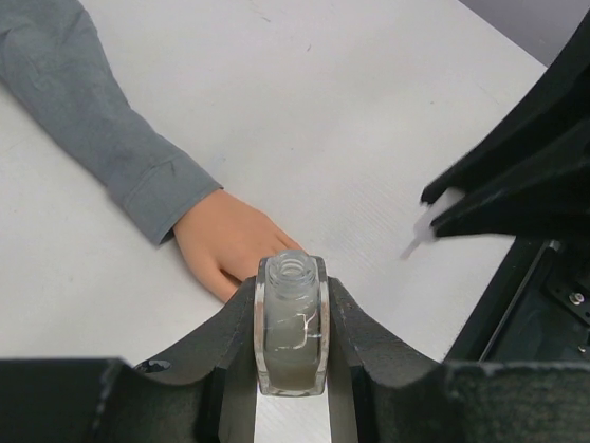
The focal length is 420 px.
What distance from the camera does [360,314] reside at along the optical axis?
0.108 m

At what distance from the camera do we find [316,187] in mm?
449

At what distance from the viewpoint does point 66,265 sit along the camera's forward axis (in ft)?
1.175

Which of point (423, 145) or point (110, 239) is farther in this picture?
point (423, 145)

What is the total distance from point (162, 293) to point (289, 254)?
0.272 m

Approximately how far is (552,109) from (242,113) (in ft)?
1.143

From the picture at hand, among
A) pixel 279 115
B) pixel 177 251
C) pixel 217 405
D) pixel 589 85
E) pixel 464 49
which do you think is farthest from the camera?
pixel 464 49

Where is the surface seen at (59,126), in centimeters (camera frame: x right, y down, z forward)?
(-21.4, -8.6, 38.0)

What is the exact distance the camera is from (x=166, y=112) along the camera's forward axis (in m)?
0.447

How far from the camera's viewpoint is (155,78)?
0.462 metres

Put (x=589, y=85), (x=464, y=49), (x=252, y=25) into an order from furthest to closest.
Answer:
(x=464, y=49)
(x=252, y=25)
(x=589, y=85)

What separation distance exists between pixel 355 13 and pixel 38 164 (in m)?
0.447

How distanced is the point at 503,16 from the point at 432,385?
789 millimetres

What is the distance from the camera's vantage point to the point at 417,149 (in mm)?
504

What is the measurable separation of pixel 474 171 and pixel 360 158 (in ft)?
0.937

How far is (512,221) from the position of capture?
19.4cm

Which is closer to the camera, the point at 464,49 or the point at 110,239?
the point at 110,239

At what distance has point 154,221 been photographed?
0.362 m

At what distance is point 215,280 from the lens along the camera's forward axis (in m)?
0.359

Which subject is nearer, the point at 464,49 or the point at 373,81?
the point at 373,81

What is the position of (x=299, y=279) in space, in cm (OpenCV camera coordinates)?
(0.1, 1.7, 12.1)

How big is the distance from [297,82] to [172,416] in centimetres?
49.7

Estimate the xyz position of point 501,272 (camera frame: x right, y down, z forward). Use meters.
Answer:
(0.232, 0.057, 0.460)
